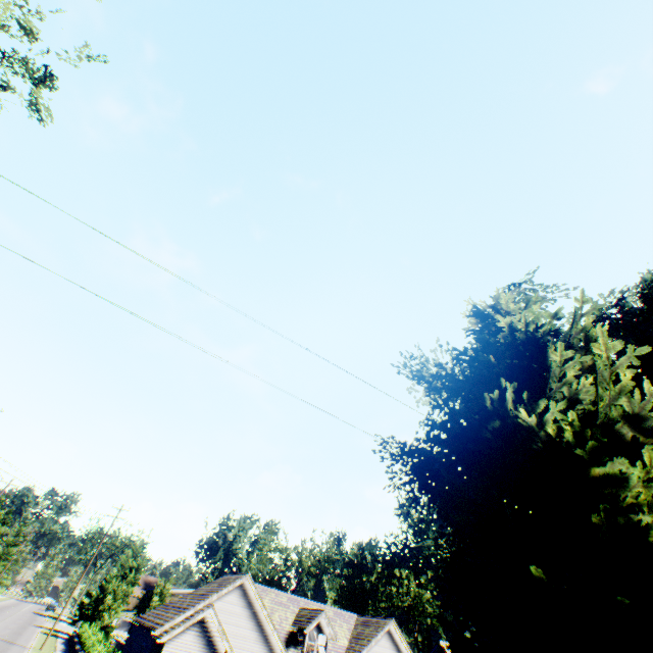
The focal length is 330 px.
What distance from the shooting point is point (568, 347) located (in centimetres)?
604

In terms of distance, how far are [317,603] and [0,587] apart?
8825cm

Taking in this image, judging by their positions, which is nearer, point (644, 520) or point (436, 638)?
point (644, 520)

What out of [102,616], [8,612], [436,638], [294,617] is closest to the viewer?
[436,638]

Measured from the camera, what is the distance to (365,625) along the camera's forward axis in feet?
103

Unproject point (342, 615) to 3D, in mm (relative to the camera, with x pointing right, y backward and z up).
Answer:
(1588, -32781, -29042)

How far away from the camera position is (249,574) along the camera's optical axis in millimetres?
26234

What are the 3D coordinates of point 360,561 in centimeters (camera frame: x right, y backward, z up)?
(835, -7975, -5744)

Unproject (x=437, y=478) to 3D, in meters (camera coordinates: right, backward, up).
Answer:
(2.97, -8.76, -4.06)

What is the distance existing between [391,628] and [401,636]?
105 centimetres

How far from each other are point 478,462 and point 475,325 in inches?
142

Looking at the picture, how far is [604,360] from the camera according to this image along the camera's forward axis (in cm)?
458

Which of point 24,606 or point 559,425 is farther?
point 24,606

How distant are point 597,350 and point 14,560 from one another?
118m

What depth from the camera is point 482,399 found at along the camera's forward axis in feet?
15.8

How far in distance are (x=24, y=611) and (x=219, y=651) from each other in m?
65.9

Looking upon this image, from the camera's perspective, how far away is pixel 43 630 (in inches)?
1620

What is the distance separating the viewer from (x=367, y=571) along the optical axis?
74938 millimetres

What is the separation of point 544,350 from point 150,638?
104 feet

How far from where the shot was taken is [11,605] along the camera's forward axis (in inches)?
2507

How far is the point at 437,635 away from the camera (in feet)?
23.3

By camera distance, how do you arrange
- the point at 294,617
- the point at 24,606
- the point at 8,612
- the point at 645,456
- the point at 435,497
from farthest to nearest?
the point at 24,606 → the point at 8,612 → the point at 294,617 → the point at 435,497 → the point at 645,456

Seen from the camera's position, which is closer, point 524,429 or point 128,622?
point 524,429
